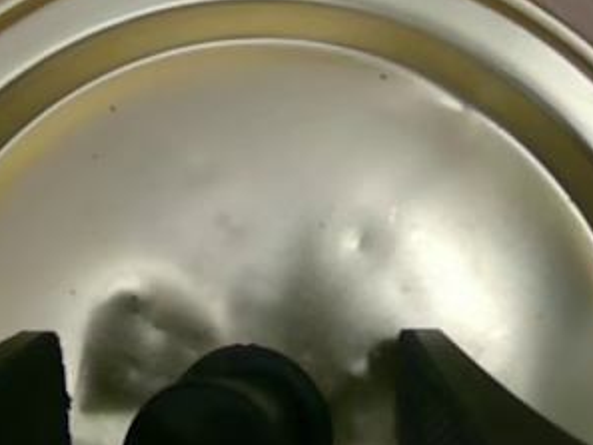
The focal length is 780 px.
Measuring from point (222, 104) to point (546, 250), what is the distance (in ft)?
0.206

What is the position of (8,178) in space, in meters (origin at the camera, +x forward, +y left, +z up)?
(0.146, 0.054, 0.008)

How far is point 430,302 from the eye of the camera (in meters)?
0.137

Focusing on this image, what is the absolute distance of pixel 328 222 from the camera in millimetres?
140

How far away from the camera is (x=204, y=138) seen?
0.465 feet

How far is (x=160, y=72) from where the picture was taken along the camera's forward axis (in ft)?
0.468

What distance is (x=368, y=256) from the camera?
13.9cm

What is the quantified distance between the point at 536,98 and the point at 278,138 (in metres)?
0.045

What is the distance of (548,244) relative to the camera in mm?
134

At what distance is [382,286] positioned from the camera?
0.139 m

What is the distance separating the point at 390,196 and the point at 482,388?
0.147 feet

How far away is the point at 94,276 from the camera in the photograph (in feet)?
0.474

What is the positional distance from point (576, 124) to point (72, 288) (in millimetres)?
94

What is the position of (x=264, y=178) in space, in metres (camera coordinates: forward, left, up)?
(0.141, 0.006, 0.008)

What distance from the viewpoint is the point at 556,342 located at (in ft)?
0.439

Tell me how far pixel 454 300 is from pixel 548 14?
0.169 feet

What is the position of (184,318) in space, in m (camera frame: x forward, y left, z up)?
(0.142, 0.020, -0.017)

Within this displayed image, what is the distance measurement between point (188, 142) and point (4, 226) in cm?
3.8
